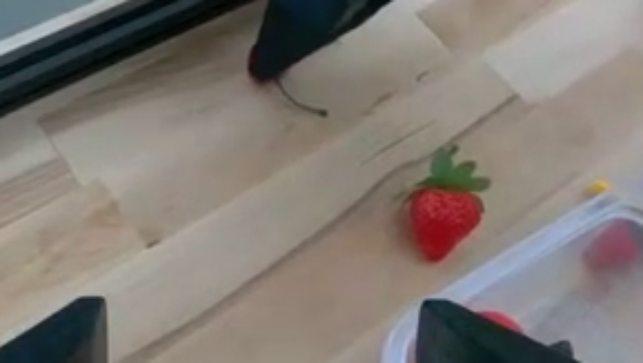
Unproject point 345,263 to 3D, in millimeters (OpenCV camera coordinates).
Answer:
(10, 40, 354)

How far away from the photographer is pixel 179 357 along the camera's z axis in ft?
1.016

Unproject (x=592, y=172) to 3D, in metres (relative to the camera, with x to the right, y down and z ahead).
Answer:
(0.146, -0.004, 0.425)

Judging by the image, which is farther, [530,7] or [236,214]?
[530,7]

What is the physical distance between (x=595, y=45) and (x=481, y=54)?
0.260 feet

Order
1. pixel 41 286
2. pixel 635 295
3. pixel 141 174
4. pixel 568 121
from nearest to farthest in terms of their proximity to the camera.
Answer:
pixel 41 286
pixel 141 174
pixel 635 295
pixel 568 121

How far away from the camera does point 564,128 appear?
0.436m

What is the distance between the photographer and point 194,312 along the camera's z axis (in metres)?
0.322

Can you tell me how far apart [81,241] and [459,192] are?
0.596 feet

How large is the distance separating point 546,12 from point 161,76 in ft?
0.823

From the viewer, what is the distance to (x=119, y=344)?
304 millimetres

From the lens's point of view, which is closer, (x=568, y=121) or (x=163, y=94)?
(x=163, y=94)

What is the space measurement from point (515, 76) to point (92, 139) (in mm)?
248

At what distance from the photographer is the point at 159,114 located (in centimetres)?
36.7

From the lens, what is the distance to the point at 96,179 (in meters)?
0.340

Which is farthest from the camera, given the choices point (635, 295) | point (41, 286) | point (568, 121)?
point (568, 121)

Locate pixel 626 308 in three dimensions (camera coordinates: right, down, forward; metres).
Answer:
(0.149, 0.064, 0.386)

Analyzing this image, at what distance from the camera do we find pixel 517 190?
40.5cm

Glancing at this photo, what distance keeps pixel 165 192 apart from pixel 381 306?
0.117m

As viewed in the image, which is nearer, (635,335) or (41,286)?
(41,286)

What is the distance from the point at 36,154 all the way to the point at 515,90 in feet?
0.893

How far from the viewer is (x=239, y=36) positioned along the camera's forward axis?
0.406 meters

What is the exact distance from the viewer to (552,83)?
0.452 metres
